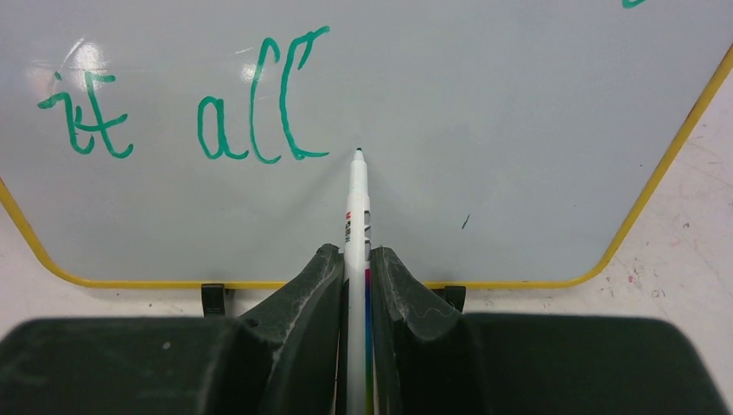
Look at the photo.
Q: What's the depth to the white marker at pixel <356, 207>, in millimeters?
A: 145 mm.
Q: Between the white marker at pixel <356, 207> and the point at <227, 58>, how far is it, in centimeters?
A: 8.3 cm.
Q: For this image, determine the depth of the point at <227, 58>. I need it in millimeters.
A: 155 mm.
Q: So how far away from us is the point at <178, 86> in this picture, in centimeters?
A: 16.1 cm.
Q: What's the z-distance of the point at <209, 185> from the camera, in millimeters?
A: 189 mm.
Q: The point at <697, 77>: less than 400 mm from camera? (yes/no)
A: Yes.
